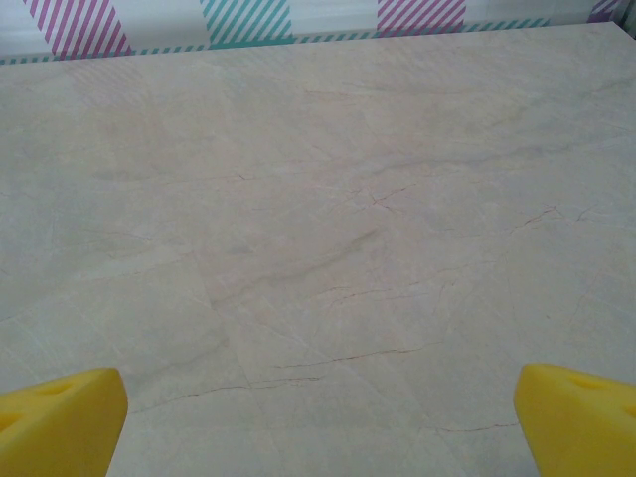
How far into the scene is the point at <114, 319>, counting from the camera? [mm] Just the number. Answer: 191
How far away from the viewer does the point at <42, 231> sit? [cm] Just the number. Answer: 23.4
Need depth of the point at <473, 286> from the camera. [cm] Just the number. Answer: 18.8
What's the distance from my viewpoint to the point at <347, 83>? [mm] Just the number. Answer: 320
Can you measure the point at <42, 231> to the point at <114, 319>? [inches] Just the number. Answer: 3.6
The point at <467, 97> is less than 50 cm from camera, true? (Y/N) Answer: Y
